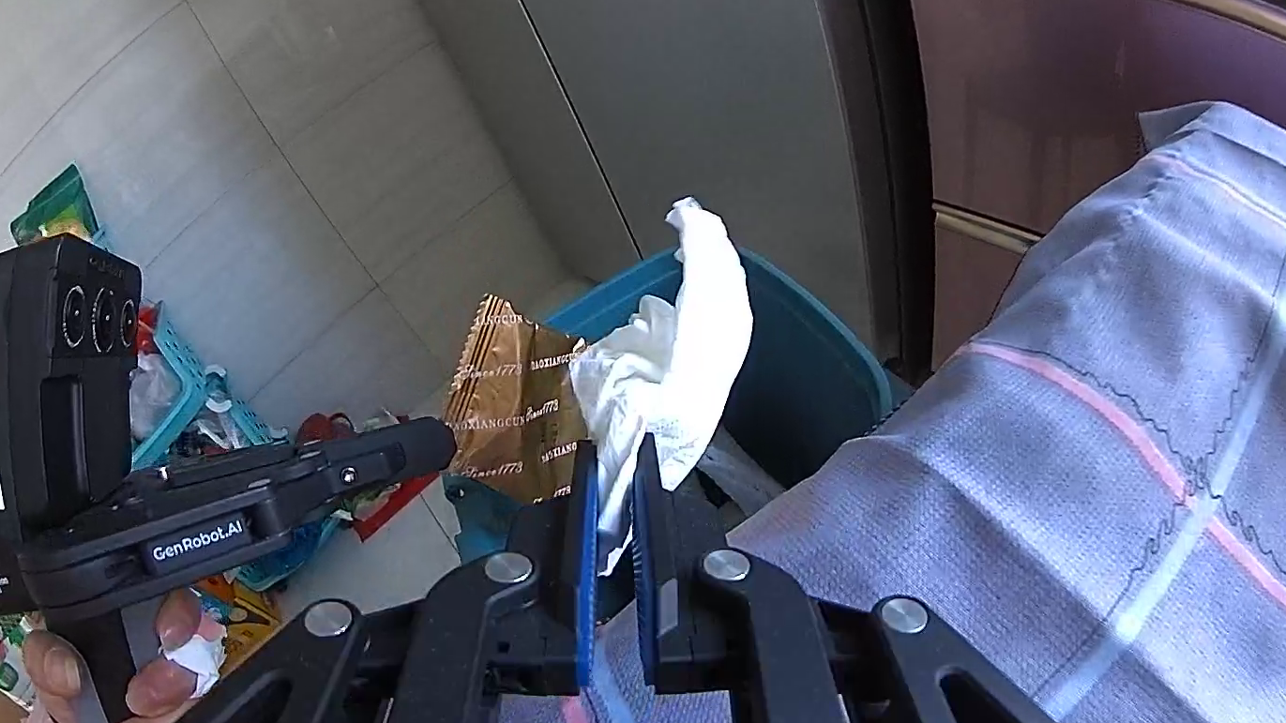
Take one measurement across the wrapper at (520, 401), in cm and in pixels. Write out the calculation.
Real span ~ 6.3 cm
Endpoints: (490, 488), (547, 327)
Span in pixels = sqrt((547 - 490)**2 + (488 - 327)**2) = 171 px
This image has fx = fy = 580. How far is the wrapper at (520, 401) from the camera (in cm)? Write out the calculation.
Depth = focal length * real span / span in pixels = 580 * 6.3 / 171 = 21.4 cm
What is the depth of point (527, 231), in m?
1.423
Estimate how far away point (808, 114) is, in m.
0.563
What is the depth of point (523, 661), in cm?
6.3
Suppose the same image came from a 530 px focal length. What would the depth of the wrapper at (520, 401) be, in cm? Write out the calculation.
Depth = focal length * real span / span in pixels = 530 * 6.3 / 171 = 19.5 cm
